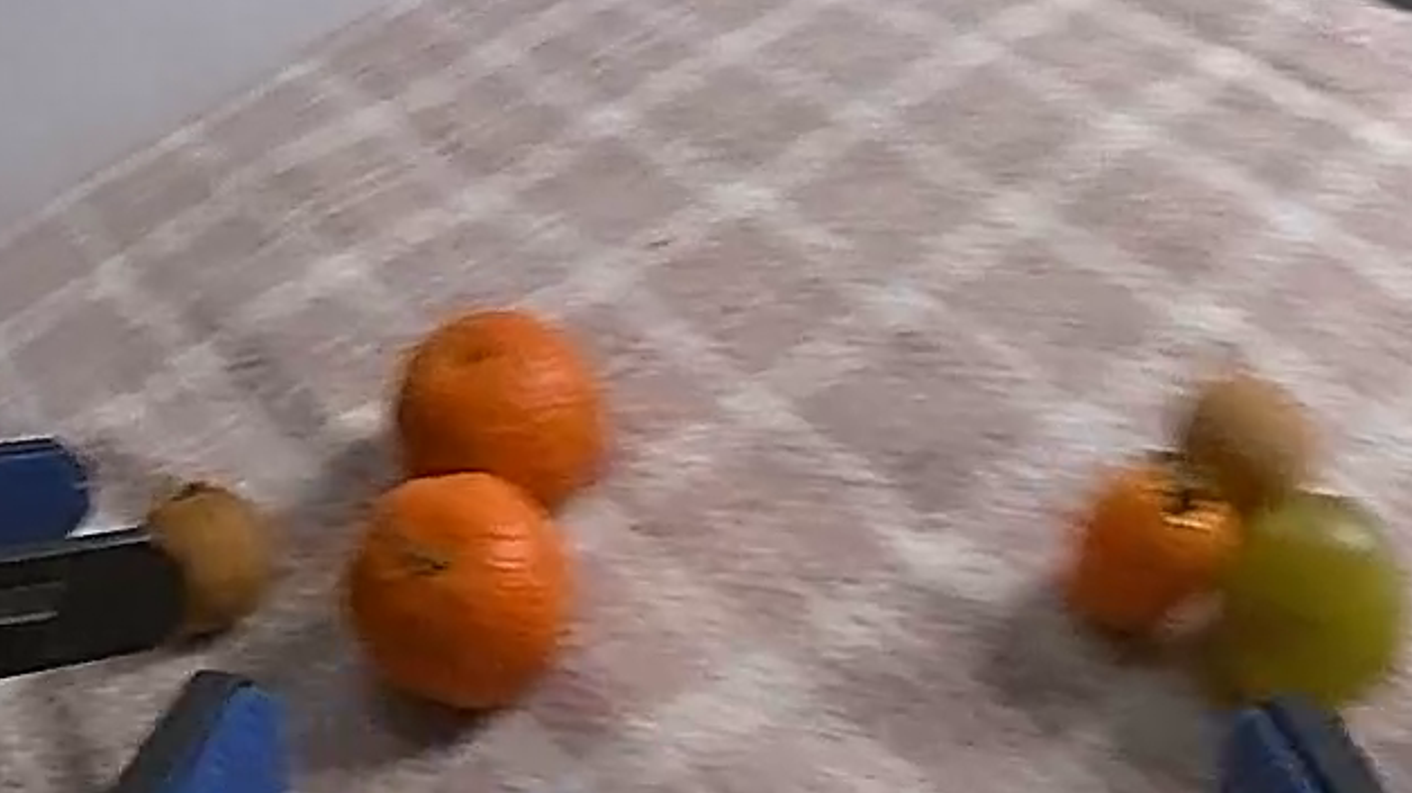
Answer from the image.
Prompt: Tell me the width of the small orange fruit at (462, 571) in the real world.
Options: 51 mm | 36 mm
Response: 36 mm

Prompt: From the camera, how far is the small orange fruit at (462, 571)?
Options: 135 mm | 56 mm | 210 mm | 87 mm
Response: 210 mm

